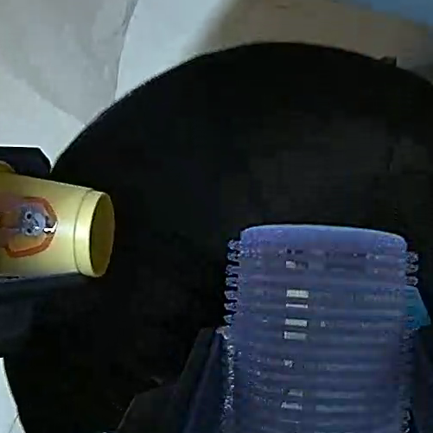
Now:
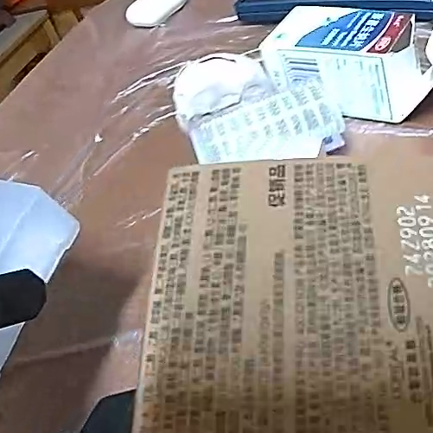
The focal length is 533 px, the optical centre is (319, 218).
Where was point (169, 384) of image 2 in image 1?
moved
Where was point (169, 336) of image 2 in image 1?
moved
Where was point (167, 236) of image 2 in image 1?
moved
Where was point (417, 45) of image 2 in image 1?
out of view
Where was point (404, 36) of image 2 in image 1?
out of view
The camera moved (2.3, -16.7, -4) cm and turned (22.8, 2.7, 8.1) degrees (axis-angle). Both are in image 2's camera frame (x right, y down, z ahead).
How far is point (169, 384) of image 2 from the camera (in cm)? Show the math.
Match in image 1: it moved, so can't triangulate
Estimated depth ~ 7.7 cm
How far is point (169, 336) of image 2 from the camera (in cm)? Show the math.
Match in image 1: it moved, so can't triangulate
Estimated depth ~ 8.1 cm
